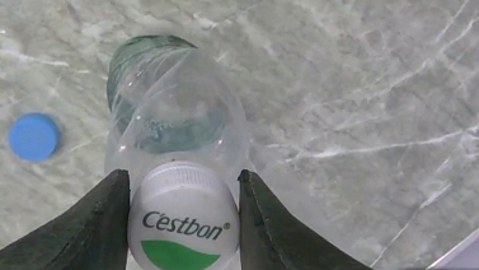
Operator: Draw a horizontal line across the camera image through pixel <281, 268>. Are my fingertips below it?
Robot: no
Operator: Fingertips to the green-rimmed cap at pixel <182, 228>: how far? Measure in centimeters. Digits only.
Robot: 1.7
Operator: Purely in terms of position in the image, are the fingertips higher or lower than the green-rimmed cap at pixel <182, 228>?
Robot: higher
